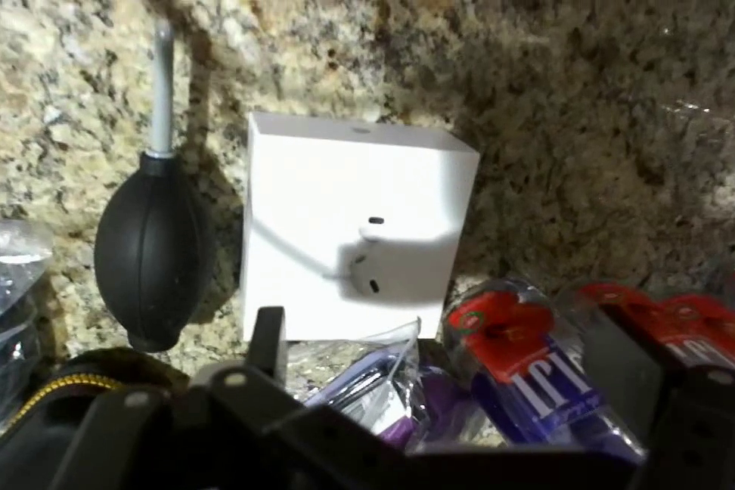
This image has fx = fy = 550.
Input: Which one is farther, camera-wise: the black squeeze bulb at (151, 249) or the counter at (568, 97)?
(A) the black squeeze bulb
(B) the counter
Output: B
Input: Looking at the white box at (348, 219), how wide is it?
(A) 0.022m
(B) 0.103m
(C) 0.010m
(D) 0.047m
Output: B
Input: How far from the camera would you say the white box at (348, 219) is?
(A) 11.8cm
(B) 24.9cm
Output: B
